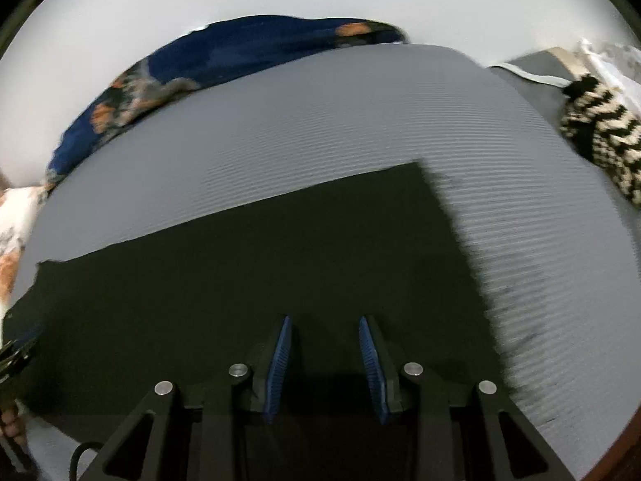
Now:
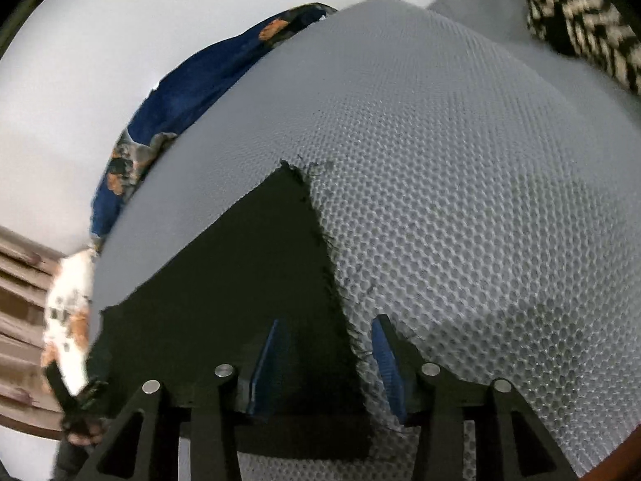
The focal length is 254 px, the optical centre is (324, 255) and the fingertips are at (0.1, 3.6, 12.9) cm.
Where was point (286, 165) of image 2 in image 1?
[416, 164]
